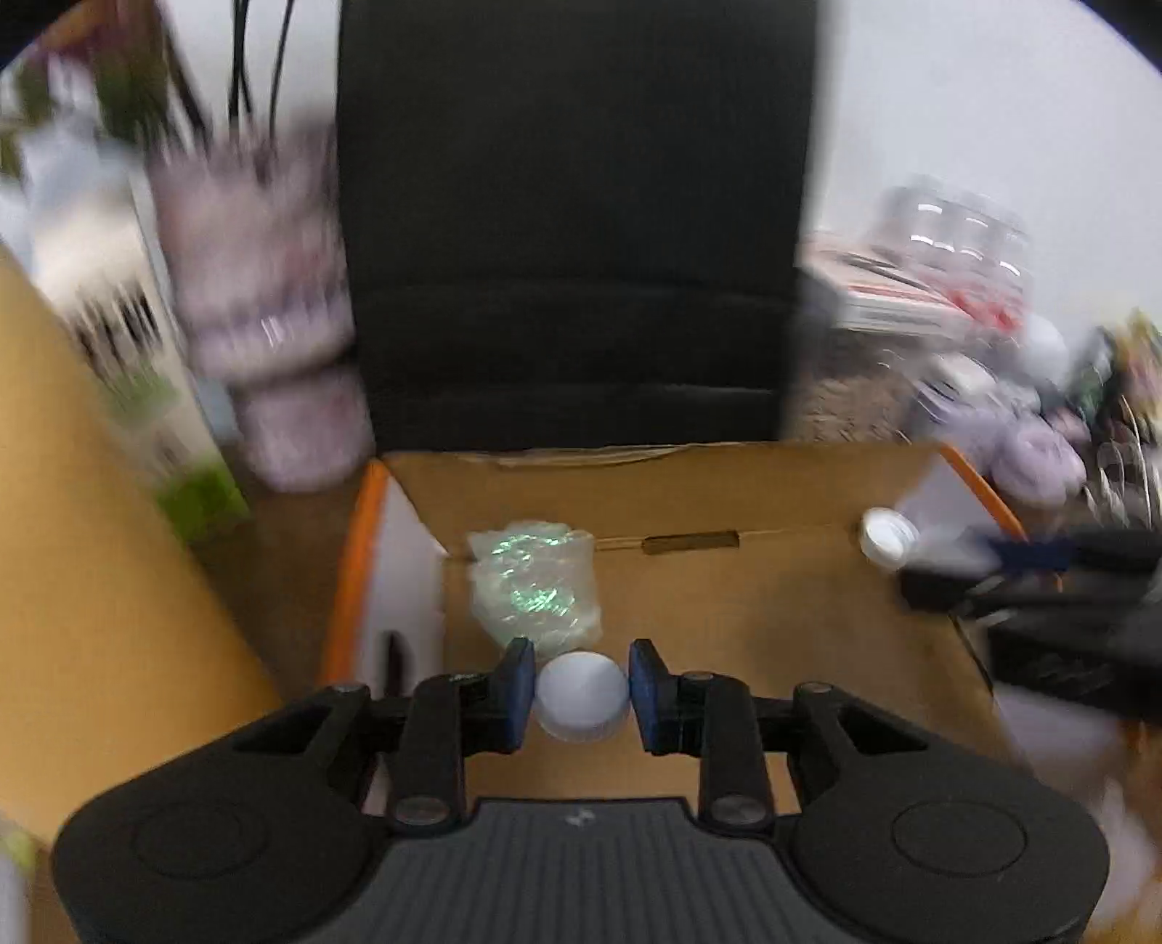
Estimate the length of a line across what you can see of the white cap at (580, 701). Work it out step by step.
True size ≈ 2.4 cm
Edge pixels: (580, 650), (580, 742)
Apparent size = 742 - 650 = 92 px
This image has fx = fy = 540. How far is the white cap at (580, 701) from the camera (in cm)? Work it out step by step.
Depth = focal length × true size / apparent size = 540 × 2.4 / 92 = 14.1 cm
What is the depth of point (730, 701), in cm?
9.2
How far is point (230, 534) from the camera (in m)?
0.30
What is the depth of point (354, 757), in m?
0.08
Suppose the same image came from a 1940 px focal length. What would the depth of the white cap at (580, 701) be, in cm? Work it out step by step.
Depth = focal length × true size / apparent size = 1940 × 2.4 / 92 = 50.6 cm
